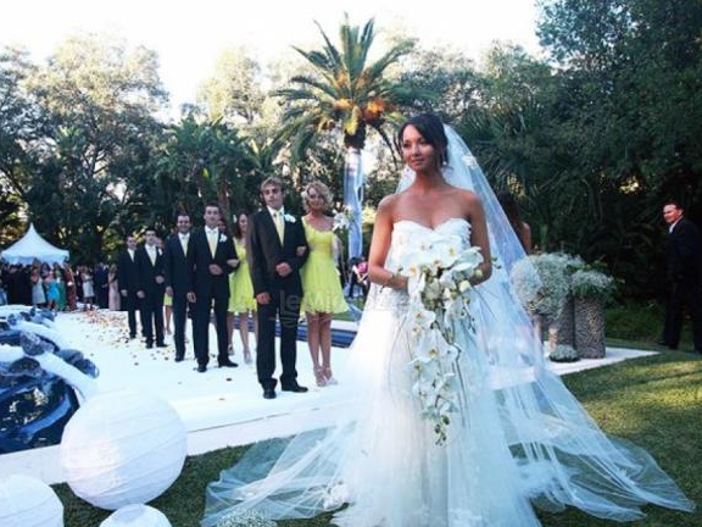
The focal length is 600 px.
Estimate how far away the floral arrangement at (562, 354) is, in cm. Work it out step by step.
Edges: (549, 356), (579, 356)
True size ≈ 37.2 cm
Apparent size = 579 − 549 = 30 px
Distance = focal length × true size / apparent size = 600 × 37.2 / 30 = 744.0 cm
